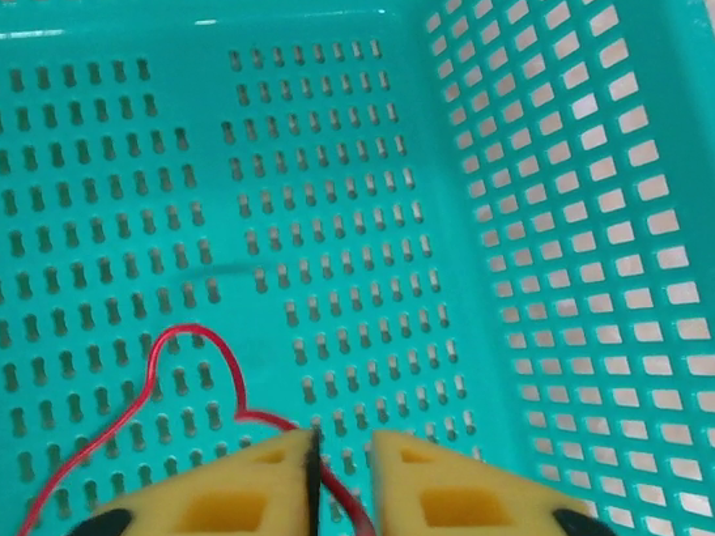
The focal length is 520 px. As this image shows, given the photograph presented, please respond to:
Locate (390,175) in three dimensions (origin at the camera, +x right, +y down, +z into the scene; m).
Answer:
(0.014, -0.039, 0.221)

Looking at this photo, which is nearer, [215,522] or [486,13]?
[215,522]

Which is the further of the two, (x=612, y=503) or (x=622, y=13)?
(x=612, y=503)

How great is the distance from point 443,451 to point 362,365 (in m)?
0.126

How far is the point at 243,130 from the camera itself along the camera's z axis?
206mm

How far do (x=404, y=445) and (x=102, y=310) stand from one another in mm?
141

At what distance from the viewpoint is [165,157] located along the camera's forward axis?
0.196 metres

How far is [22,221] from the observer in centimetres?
17.8

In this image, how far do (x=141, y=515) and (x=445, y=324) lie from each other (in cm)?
16.7

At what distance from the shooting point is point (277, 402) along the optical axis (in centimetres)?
19.6

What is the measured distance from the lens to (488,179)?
20.6 centimetres

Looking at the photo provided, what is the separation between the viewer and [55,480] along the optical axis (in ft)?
0.558

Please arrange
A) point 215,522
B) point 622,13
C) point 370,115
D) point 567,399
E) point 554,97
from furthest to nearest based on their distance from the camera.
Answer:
point 370,115, point 567,399, point 554,97, point 622,13, point 215,522

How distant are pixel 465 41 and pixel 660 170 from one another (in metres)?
0.094

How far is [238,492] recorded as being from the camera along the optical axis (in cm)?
7.1

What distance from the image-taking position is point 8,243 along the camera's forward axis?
6.94 inches

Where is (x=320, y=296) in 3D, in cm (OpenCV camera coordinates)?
(-1.5, 1.1, 20.6)

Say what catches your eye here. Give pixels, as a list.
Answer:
- loose red cable (188,328)
